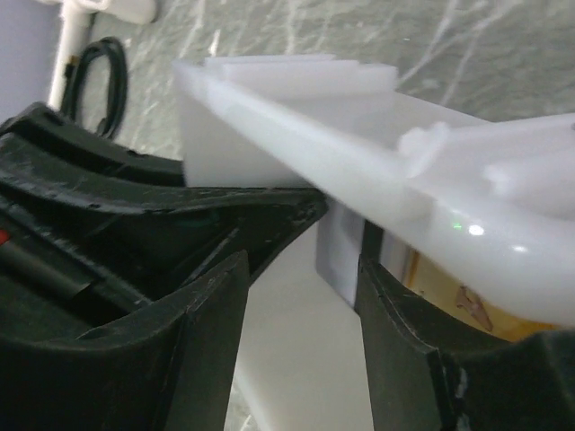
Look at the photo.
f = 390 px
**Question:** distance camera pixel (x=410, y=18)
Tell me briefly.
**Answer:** Roughly 7.8 inches from the viewpoint.

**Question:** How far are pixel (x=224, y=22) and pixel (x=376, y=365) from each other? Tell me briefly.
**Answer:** Close to 11.9 inches.

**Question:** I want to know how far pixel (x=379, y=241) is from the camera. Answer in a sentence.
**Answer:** The depth is 6.2 inches.

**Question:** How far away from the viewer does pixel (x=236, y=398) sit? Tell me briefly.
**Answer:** Depth: 10.9 inches.

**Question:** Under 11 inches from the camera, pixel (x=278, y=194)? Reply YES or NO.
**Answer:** YES

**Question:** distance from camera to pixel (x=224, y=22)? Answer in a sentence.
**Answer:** I'd say 12.5 inches.

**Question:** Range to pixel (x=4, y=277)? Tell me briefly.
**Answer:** Maybe 5.0 inches.

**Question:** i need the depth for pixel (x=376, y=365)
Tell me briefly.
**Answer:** 3.9 inches or so.

